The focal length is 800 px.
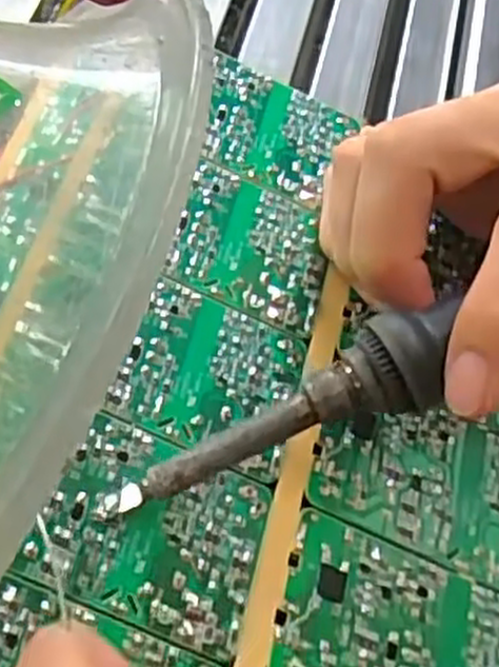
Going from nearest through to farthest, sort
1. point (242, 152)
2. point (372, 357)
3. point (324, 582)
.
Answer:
1. point (372, 357)
2. point (324, 582)
3. point (242, 152)

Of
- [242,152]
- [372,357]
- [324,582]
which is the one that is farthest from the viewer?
[242,152]

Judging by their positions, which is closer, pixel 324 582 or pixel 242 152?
pixel 324 582

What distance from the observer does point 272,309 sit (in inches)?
9.15

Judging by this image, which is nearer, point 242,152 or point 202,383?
point 202,383

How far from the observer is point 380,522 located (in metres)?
0.229

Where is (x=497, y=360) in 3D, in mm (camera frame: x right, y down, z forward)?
(50, 4, 179)

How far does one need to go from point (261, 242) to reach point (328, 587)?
0.293ft

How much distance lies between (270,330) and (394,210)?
54 mm

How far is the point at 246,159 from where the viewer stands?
0.796ft

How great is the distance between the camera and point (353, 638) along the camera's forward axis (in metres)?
0.217

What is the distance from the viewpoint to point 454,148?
194 mm

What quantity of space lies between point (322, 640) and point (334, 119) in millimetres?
147

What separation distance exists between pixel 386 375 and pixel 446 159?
52 mm

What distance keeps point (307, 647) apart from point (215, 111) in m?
0.145

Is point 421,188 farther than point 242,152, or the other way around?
point 242,152

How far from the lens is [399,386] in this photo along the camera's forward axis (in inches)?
7.46

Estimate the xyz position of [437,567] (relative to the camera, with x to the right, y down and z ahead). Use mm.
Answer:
(46, 57, 232)

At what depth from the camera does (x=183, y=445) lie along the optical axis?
8.30 inches

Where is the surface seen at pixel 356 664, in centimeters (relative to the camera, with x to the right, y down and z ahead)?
(2.3, 7.5, 21.5)

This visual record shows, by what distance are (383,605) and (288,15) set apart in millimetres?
242

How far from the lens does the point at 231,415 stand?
21.8 cm

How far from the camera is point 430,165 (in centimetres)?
19.2
